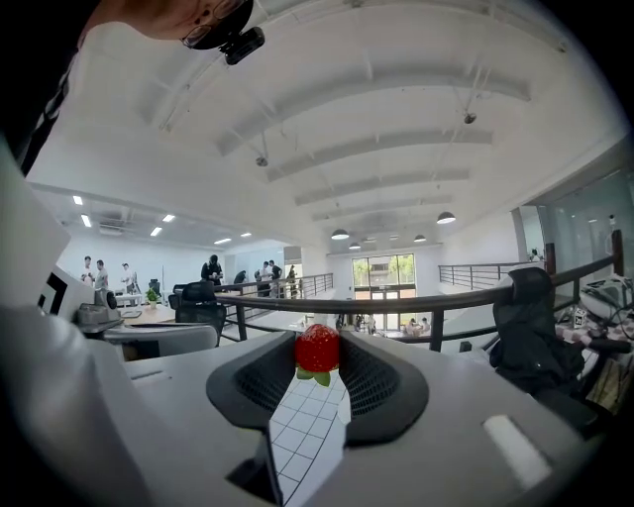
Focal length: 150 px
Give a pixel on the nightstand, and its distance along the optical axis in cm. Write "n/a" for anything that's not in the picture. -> n/a
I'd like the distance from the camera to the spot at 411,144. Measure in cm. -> 238
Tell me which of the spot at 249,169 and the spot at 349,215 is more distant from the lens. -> spot at 349,215
